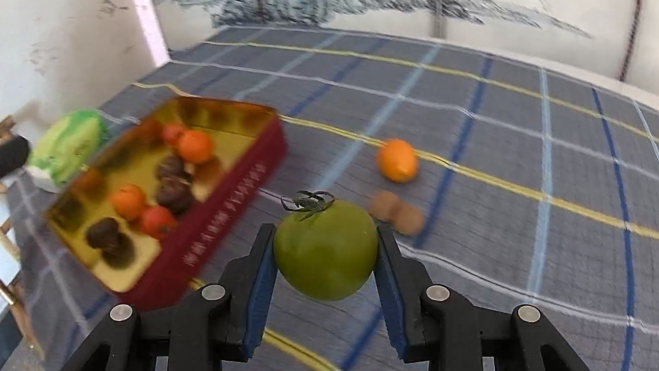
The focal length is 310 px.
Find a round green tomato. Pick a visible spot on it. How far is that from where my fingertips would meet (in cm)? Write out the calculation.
Where the fingertips would meet: pixel (325, 237), depth ≈ 12.9 cm
Round green tomato: pixel (323, 252), depth ≈ 10.0 cm
Ahead = object depth - fingertip depth = 10.0 - 12.9 = -2.9 cm
Right of the fingertips ≈ -0.1 cm
Down from the fingertips ≈ -0.3 cm
Straight-line distance = sqrt(ahead^2 + right^2 + down^2) = sqrt((-2.9)^2 + (-0.1)^2 + (-0.3)^2) = 2.9 cm
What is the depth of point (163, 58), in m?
1.122
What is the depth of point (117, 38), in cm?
95.2
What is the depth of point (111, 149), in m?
0.306
